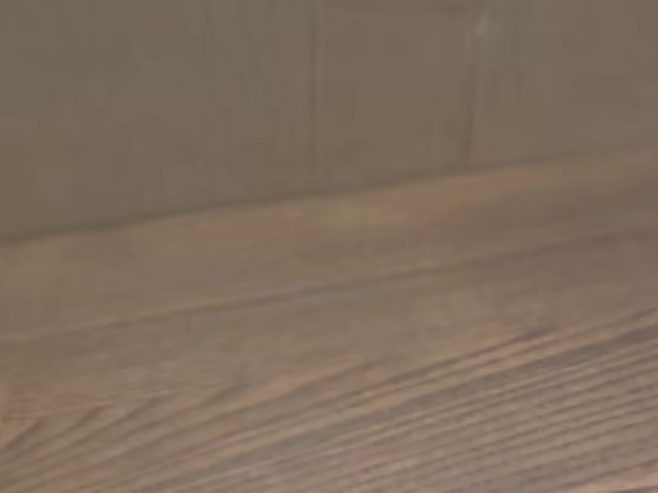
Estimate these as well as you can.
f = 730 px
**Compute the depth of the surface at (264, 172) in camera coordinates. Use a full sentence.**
The depth of the surface at (264, 172) is 634 millimetres.

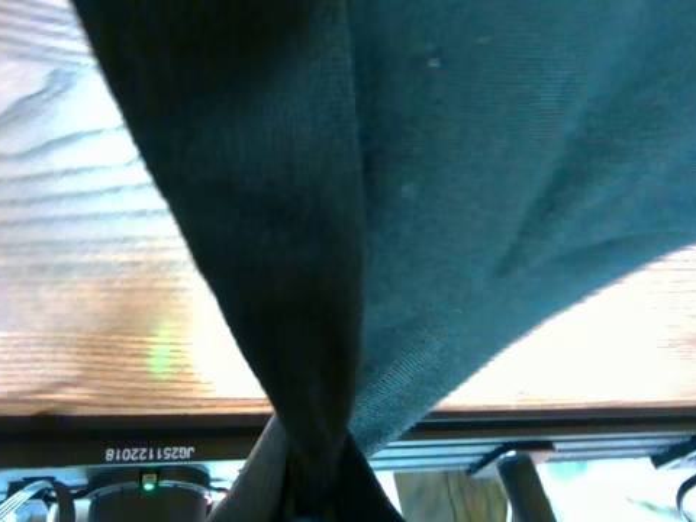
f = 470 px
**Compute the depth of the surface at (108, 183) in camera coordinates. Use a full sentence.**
The depth of the surface at (108, 183) is 138 millimetres.

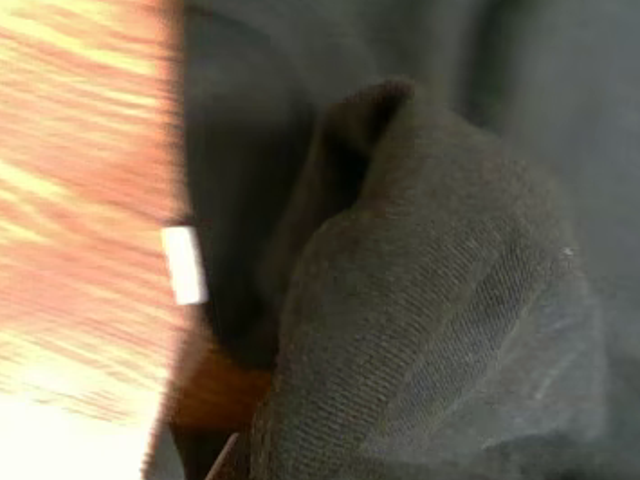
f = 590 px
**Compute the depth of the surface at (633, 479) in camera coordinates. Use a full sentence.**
The depth of the surface at (633, 479) is 261 millimetres.

